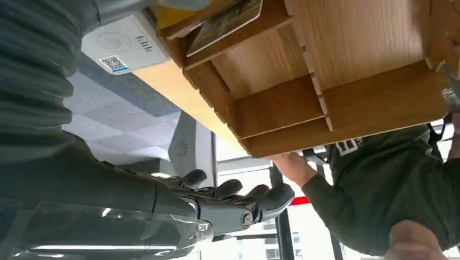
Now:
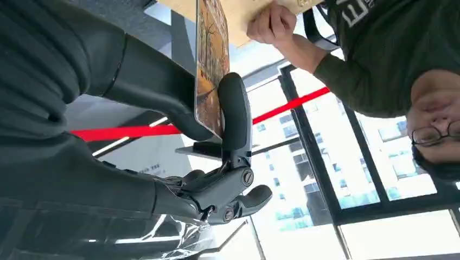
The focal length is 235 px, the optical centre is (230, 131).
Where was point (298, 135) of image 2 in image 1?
[275, 231]
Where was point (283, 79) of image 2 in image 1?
[273, 171]
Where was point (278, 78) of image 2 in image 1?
[268, 168]
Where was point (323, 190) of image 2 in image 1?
out of view
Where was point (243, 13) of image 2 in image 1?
hidden
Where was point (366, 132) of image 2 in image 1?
[345, 248]
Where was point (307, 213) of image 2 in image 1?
out of view
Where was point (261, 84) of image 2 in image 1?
[252, 169]
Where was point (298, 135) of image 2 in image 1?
[275, 232]
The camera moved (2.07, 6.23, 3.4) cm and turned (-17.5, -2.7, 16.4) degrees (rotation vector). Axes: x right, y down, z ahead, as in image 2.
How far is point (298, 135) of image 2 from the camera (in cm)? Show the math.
Same point in image 1: (275, 231)
Lens distortion: small
Without the rotation = (275, 231) rotated by (17.5, 2.7, -16.4) degrees = (298, 139)
Shift in y = 139 - 135 = 4 px, too small to triangulate
Estimated depth ~ 377.0 cm
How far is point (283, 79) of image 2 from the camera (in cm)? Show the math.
Same point in image 1: (273, 171)
Lens distortion: small
Without the rotation = (273, 171) rotated by (17.5, 2.7, -16.4) degrees = (284, 84)
Shift in y = 84 - 79 = 5 px, too small to triangulate
Estimated depth ~ 372.1 cm
